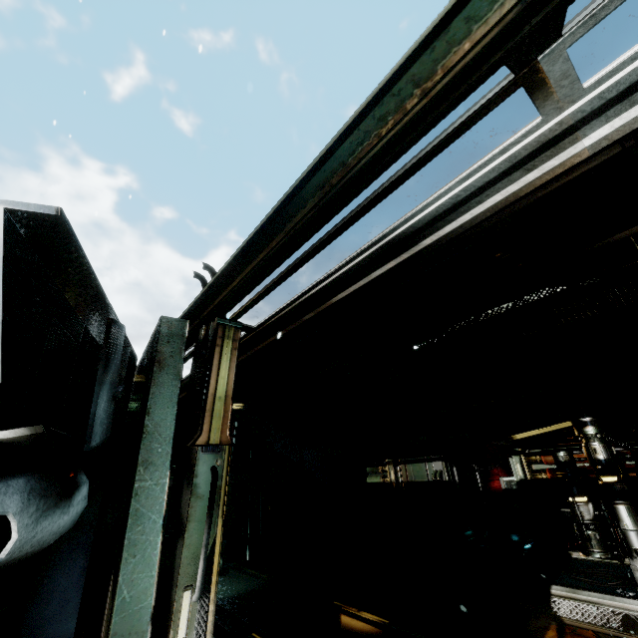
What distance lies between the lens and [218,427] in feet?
5.12

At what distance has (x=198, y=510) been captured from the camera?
1434 millimetres

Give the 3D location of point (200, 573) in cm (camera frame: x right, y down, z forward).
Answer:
(-50, 108, 135)

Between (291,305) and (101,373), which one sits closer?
(101,373)

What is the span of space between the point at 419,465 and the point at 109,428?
935 cm

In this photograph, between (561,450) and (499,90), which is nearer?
(499,90)

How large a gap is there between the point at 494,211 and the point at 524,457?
281 inches

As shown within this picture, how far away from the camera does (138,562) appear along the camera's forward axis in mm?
1320

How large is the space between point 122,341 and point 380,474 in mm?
10503

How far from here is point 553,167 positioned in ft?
7.02

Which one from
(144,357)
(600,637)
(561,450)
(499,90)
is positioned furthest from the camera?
(561,450)

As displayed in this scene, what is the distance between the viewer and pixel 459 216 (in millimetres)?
2510

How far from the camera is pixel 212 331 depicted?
66.6 inches

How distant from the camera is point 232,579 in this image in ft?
26.1

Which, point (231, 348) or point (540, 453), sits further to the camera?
point (540, 453)

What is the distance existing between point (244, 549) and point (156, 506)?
10.4 metres

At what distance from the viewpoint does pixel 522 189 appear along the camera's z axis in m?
2.30

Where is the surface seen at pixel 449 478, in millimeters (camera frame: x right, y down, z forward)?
(3508, 4287, 8602)

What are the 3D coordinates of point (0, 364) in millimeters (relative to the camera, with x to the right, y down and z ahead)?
(-1077, 153, 1079)

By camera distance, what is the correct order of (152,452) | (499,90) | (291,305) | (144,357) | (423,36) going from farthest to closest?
(291,305) → (144,357) → (499,90) → (152,452) → (423,36)

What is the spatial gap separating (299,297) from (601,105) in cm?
267

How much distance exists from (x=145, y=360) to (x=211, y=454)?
2.87 ft

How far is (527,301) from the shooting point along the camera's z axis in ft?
16.5
